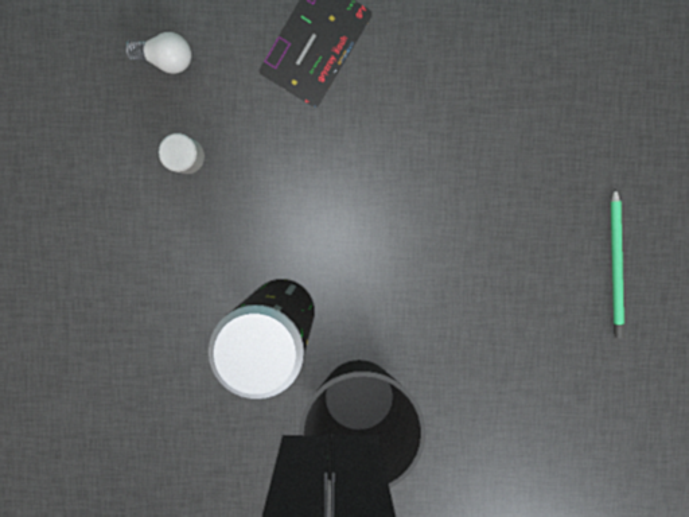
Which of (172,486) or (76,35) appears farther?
(172,486)

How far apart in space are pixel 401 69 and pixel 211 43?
149mm

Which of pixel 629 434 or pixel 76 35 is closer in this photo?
pixel 76 35

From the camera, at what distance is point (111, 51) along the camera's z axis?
0.40m

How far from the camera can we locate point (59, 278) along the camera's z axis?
415 millimetres

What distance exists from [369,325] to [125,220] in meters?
0.21

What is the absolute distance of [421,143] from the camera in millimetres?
408

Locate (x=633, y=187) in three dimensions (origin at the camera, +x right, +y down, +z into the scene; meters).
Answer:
(0.231, -0.056, 0.411)

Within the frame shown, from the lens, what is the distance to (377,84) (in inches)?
15.90

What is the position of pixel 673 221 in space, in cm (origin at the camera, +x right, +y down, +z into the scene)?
(26.4, -3.0, 41.4)

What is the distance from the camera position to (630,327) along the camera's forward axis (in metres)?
0.42

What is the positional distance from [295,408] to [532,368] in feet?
0.65

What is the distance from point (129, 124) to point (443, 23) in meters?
0.26

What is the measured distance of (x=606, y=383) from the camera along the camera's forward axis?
424mm

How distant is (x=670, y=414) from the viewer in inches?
16.80

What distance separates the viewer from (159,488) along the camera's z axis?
0.43 m
